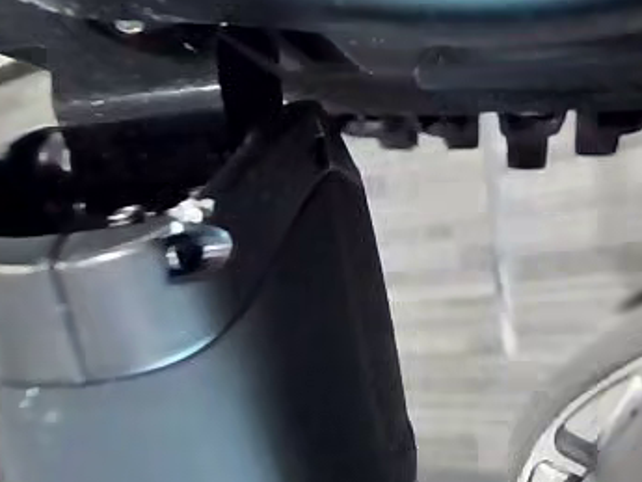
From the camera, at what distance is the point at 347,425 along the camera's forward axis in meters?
0.072

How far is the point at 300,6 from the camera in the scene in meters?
0.054

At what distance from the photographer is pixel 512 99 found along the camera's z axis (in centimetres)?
7.1

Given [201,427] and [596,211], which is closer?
[201,427]

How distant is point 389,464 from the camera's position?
79 mm

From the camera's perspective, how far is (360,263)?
0.249 feet

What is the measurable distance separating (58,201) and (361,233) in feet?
0.114

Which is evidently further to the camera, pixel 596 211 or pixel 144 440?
pixel 596 211

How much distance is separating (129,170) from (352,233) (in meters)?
0.027

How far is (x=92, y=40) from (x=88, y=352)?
0.031 meters

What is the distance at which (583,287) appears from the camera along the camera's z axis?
0.541 m

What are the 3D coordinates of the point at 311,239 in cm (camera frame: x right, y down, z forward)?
(-0.1, 0.0, 6.9)

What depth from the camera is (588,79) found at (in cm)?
6.2

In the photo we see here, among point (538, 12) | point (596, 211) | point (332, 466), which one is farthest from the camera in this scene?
point (596, 211)

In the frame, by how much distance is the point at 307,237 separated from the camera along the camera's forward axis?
0.224ft

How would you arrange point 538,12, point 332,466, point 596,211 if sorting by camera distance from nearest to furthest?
point 538,12 → point 332,466 → point 596,211

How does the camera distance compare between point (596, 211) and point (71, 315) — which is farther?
point (596, 211)

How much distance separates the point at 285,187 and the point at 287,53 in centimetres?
1.6

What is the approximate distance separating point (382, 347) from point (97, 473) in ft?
0.114

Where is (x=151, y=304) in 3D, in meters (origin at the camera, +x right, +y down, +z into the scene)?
(-0.015, 0.006, 0.057)

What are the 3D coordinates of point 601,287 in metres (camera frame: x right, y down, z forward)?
(0.279, 0.049, 0.529)

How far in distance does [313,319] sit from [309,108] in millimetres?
26

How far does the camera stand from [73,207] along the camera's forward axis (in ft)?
0.220
